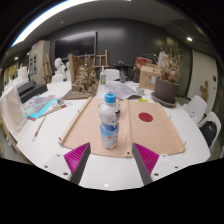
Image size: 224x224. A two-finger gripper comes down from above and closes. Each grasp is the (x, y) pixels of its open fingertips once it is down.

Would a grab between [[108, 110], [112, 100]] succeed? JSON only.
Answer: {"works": true}

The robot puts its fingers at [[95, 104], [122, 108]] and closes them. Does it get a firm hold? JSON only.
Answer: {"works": true}

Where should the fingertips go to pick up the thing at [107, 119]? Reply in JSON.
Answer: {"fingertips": [[96, 107], [124, 105]]}

